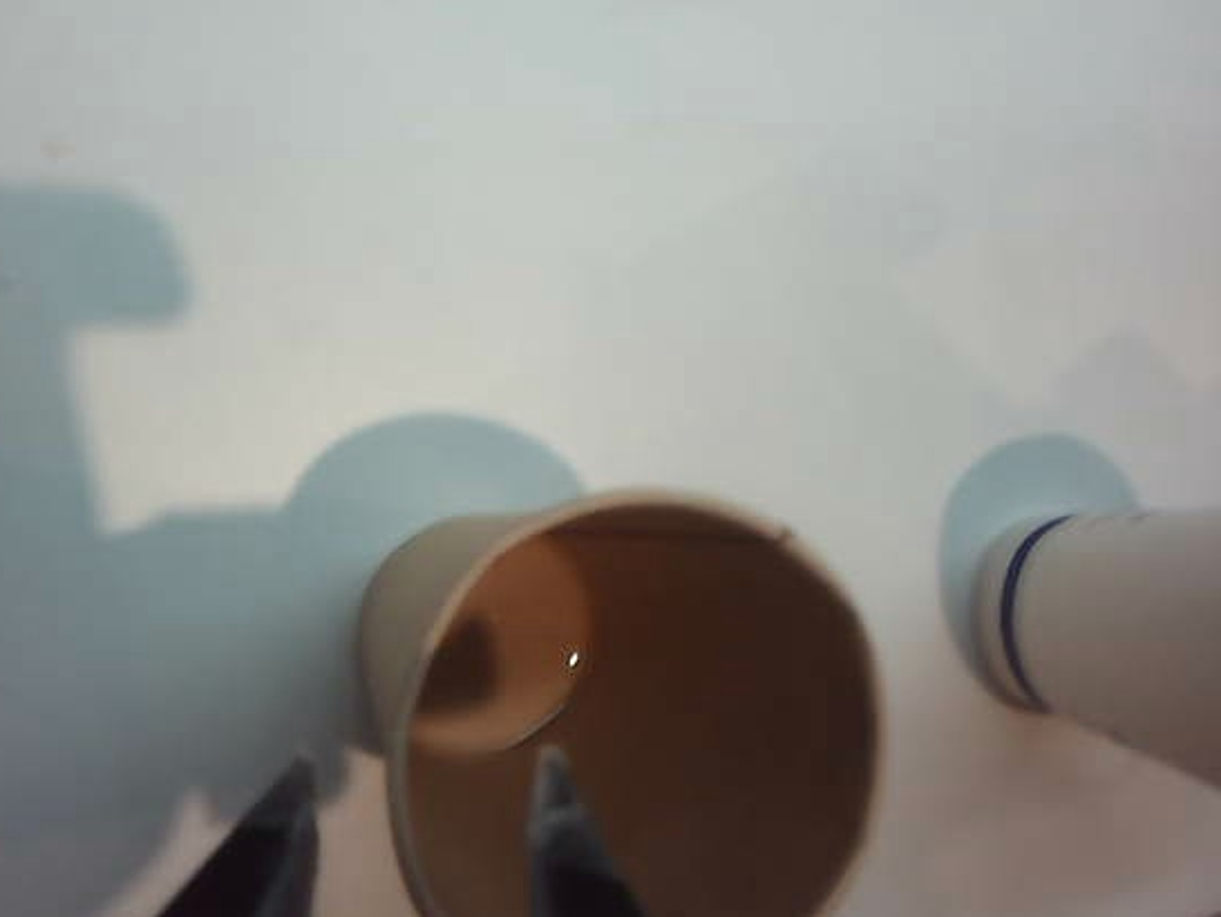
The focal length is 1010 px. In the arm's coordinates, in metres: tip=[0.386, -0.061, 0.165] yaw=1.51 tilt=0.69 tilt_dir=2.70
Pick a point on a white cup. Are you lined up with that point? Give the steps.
White cup: at (1110, 627)
Spot straight below the gripper: (300, 641)
Error right in the picture ≈ 0.175 m
Error up in the picture ≈ 0.007 m
Picture right, in the arm's axes = (cos(yaw), sin(yaw)) = (cos(1.51), sin(1.51)) = (0.061, 0.998)
Picture up, in the arm's axes = (-sin(yaw), cos(yaw)) = (-0.998, 0.061)
Move = error right · picture right + error up · picture up = 0.175 · (0.061, 0.998) + 0.007 · (-0.998, 0.061) = (0.004, 0.175) m
Target = tip + move = (0.386, -0.061) + (0.004, 0.175) = (0.390, 0.114) m
Length of the move = √(0.004² + 0.175²) = 0.175 m
Lined up (within 0.02 m)? 0.175 ≥ 0.02, so no
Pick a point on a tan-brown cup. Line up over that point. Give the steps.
Tan-brown cup: at (629, 716)
Spot straight below the gripper: (300, 641)
Error right in the picture ≈ 0.064 m
Error up in the picture ≈ -0.012 m
Picture right, in the arm's axes = (cos(yaw), sin(yaw)) = (cos(1.51), sin(1.51)) = (0.061, 0.998)
Picture up, in the arm's axes = (-sin(yaw), cos(yaw)) = (-0.998, 0.061)
Move = error right · picture right + error up · picture up = 0.064 · (0.061, 0.998) + (-0.012) · (-0.998, 0.061) = (0.016, 0.063) m
Target = tip + move = (0.386, -0.061) + (0.016, 0.063) = (0.402, 0.002) m
Length of the move = √(0.016² + 0.063²) = 0.065 m
Lined up before the move (within 0.02 m)? 0.065 ≥ 0.02, so no
